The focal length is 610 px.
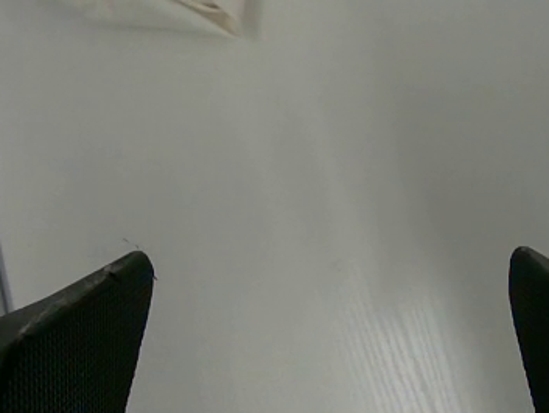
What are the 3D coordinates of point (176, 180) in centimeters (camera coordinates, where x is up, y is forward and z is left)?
(1.8, 40.7, 6.3)

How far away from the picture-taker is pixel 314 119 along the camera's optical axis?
1.246ft

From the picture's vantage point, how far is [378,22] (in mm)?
371

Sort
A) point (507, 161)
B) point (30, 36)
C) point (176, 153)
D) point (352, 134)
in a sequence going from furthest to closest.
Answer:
point (30, 36) → point (176, 153) → point (352, 134) → point (507, 161)

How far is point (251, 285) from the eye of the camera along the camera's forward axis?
0.39 m

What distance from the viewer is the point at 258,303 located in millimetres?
383

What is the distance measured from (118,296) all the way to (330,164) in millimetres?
257

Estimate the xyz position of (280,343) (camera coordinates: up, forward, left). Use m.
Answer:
(-0.083, 0.377, -0.005)

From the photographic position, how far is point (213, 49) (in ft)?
1.33

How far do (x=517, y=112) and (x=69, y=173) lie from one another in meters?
0.30

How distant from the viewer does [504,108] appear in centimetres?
34.3

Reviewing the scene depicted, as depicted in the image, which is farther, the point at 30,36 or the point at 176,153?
the point at 30,36

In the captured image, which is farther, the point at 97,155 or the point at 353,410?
the point at 97,155

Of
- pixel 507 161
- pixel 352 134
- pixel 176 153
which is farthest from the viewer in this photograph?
pixel 176 153

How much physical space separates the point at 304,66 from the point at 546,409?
0.30 metres

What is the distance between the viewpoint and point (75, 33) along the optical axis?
1.448 ft

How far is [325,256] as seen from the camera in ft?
1.22

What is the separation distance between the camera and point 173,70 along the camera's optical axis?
41.4 cm

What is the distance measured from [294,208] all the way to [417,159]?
8.1 centimetres

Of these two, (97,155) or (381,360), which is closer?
(381,360)

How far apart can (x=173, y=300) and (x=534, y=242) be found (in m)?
0.23

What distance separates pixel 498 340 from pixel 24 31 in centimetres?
38.8

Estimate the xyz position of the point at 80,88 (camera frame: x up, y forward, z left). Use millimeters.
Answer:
(83, 436, 135)
